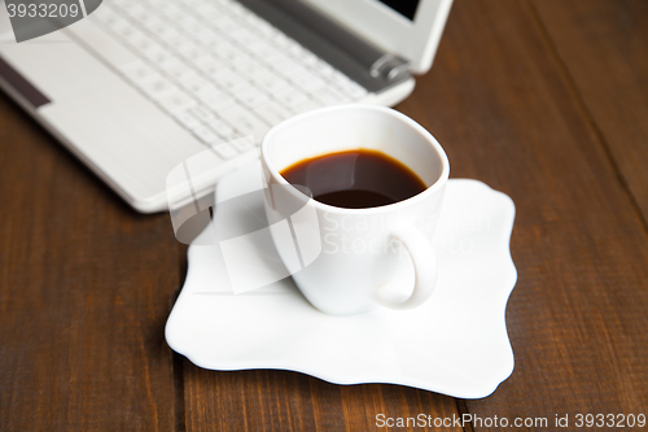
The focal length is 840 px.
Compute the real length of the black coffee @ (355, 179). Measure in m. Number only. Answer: 0.071
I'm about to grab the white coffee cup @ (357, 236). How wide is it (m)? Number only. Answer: 0.091
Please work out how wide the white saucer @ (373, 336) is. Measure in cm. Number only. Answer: 15.5
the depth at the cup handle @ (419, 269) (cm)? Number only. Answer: 35.8
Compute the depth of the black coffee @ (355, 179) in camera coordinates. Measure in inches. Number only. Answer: 16.1
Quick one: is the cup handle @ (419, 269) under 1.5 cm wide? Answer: No.
